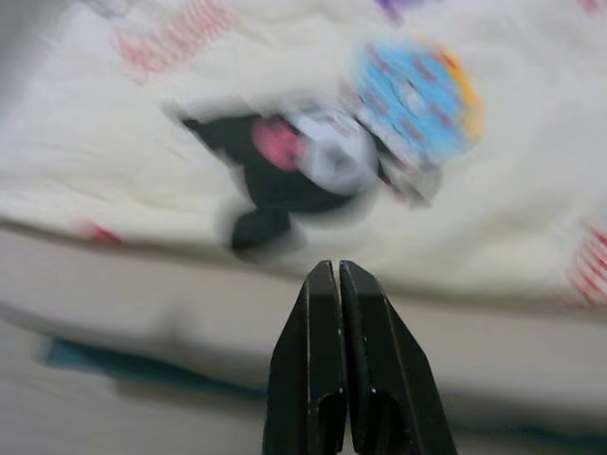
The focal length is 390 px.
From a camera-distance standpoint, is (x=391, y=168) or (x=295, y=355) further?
(x=391, y=168)

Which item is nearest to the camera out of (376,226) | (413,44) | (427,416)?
(427,416)

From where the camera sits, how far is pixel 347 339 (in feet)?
0.267

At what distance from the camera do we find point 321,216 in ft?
1.156

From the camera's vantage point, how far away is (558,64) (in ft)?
1.337

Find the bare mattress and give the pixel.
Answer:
(285, 303)

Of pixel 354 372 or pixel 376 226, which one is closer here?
pixel 354 372

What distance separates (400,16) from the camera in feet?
1.482

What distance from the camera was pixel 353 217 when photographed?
0.350m

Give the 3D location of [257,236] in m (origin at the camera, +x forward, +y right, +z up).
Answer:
(0.349, -0.039, -0.010)

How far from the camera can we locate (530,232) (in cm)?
33.4

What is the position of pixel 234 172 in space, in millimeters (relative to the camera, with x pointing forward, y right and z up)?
(377, -64, 52)

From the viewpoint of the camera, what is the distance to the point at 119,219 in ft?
1.225

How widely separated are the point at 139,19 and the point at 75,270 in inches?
12.45

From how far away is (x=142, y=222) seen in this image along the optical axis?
0.368 metres

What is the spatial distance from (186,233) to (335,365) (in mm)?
310

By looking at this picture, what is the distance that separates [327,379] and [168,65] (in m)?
0.461

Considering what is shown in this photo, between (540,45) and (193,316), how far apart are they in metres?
0.462
